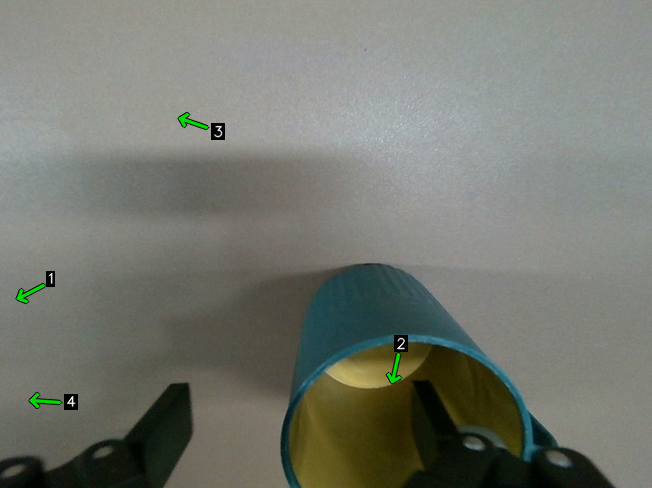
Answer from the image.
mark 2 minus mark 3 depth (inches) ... 1.2
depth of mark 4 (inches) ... 9.0
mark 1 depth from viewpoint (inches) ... 8.5
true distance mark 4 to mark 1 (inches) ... 2.5
